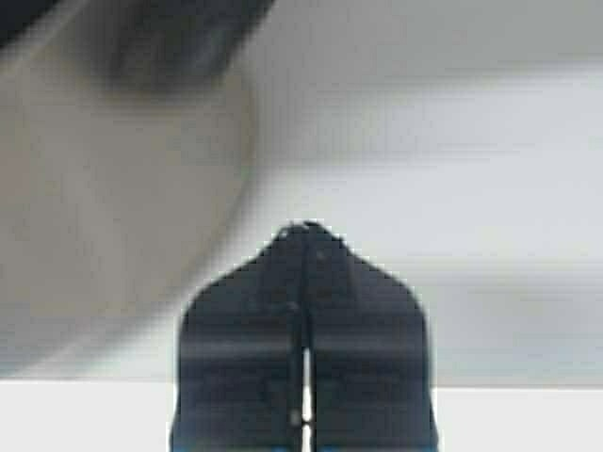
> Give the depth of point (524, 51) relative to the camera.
Roughly 37.9 centimetres
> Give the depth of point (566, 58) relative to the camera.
Roughly 37.5 centimetres
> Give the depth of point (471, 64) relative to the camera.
Roughly 39.0 centimetres
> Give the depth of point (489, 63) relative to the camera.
Roughly 38.6 centimetres
